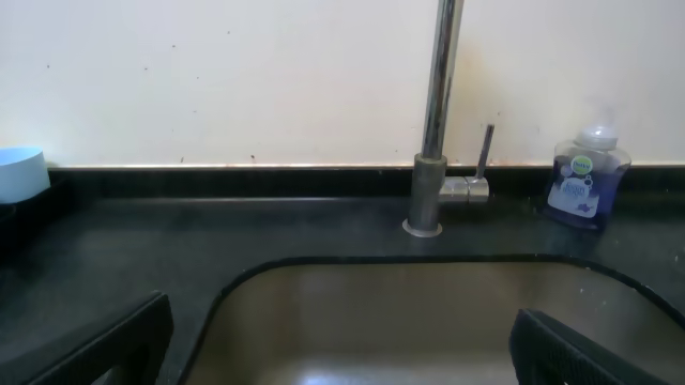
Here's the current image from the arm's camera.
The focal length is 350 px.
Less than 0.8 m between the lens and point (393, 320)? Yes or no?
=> Yes
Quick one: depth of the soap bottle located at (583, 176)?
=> Approximately 0.428 m
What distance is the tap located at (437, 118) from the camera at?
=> Approximately 0.376 m
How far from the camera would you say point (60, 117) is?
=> Approximately 0.460 m
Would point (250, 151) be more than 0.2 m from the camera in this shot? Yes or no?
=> Yes
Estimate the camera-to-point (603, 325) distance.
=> Approximately 0.380 m
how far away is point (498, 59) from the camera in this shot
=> Approximately 0.456 m
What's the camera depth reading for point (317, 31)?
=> Approximately 0.429 m
